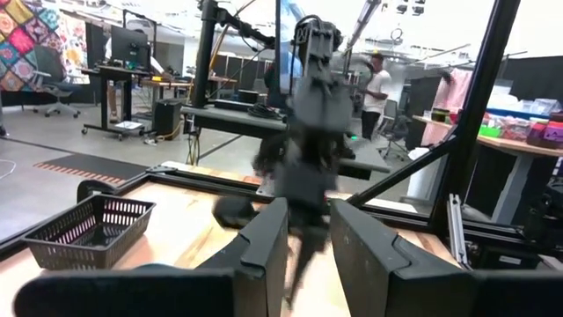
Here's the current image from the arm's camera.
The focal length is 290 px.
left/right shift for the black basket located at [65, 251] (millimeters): 293 to the left
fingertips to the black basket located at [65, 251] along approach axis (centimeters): 20.5
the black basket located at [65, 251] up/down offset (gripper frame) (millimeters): 178 down
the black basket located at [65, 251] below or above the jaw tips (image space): below
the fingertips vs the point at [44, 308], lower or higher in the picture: higher
